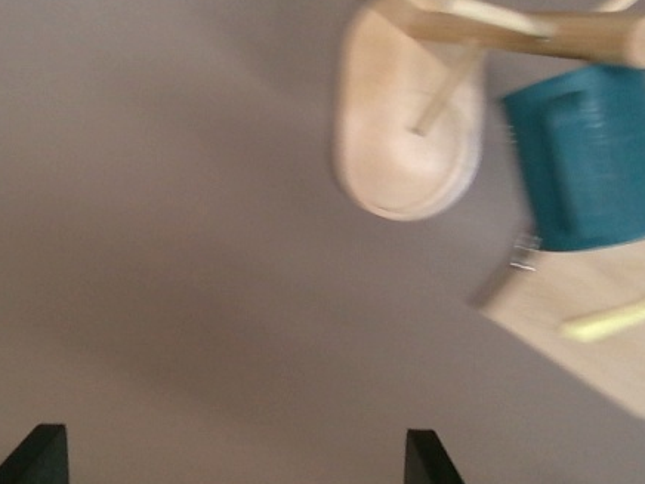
Looking at this photo, is point [443, 233] or point [89, 15] farther from where the picture was taken? point [443, 233]
How far is point [524, 2] from where the picture was taken? The camera is 0.554 meters from point [524, 2].
What is the distance between the camera and point [499, 403]? It's roughly 0.732 meters from the lens.
what is distance of point [156, 388] to the camera Looks like 0.612 meters.
